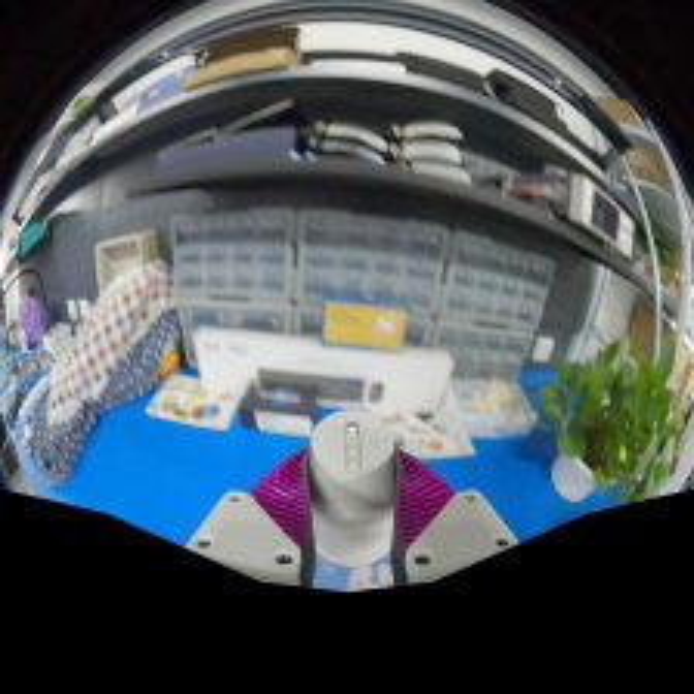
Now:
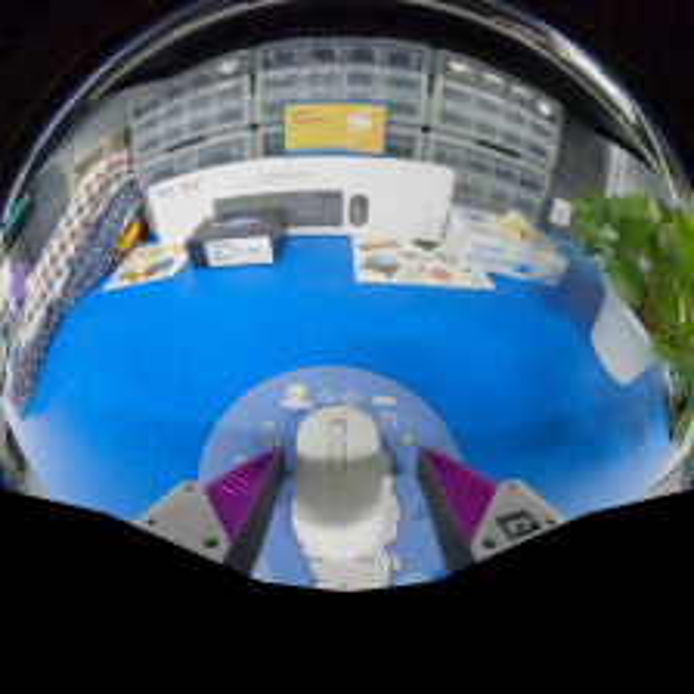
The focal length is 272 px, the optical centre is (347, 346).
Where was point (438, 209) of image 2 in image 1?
[437, 389]
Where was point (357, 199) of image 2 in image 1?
[376, 386]
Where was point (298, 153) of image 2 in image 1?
[334, 345]
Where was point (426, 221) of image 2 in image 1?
[426, 398]
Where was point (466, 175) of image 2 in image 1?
[462, 351]
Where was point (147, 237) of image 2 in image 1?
[185, 366]
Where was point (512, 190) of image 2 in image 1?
[499, 356]
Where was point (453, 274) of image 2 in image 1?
[444, 443]
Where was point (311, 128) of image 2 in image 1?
[346, 326]
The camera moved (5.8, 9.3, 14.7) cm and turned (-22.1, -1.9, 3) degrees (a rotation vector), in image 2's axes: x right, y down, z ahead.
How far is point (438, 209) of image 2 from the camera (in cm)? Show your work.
Match in image 1: (437, 389)
Lens distortion: too large to triangulate
Estimated depth ≈ 38.5 cm
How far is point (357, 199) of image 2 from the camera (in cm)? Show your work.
Match in image 1: (376, 386)
Lens distortion: too large to triangulate
Estimated depth ≈ 37.8 cm
